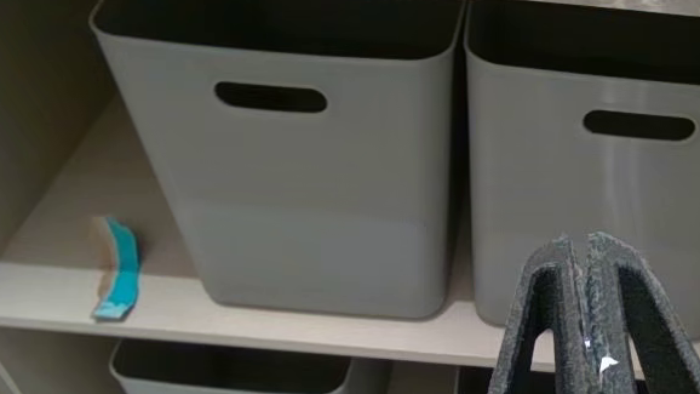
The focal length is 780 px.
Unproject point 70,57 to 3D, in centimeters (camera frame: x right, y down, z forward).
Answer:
(-30.1, -15.1, 98.1)

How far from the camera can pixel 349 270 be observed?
28.47 inches

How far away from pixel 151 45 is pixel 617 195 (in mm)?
349

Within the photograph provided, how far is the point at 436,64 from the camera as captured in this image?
55.3 cm

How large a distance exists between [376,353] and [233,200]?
0.199 m

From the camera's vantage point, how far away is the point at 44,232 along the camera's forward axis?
2.951 feet

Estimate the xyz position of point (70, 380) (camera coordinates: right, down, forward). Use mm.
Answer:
(-324, 219, 998)

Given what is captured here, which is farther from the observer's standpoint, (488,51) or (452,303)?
(452,303)

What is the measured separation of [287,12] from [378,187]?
288mm

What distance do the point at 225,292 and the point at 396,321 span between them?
0.162m

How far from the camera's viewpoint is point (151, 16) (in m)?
0.676

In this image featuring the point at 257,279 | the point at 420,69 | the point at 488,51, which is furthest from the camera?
the point at 257,279

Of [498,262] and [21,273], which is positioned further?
[21,273]

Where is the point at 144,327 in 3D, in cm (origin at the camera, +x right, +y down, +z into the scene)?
(-19.0, 12.6, 79.5)

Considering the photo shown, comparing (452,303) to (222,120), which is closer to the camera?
(222,120)

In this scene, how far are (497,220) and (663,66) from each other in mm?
224

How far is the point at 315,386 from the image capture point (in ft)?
3.395

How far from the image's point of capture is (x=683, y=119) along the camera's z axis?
0.546 m

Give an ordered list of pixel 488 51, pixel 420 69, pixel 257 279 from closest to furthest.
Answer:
pixel 420 69
pixel 488 51
pixel 257 279

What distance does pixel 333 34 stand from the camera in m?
0.847

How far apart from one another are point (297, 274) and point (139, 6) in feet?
0.823

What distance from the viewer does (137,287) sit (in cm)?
82.8

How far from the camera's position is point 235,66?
0.580 metres
